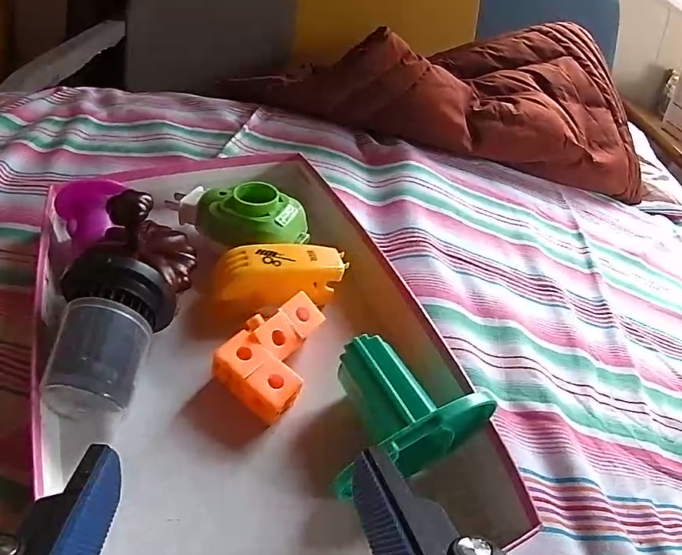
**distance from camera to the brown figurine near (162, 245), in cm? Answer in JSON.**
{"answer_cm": 23.7}

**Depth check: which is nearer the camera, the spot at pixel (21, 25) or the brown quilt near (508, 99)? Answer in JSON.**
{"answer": "brown quilt near (508, 99)"}

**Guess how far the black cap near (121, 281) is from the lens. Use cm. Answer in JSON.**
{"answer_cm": 19.2}

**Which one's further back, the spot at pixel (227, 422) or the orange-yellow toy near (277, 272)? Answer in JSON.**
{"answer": "orange-yellow toy near (277, 272)"}

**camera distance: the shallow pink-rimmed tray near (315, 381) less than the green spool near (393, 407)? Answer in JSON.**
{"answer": false}

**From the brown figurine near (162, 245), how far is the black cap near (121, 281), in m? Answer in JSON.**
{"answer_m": 0.048}

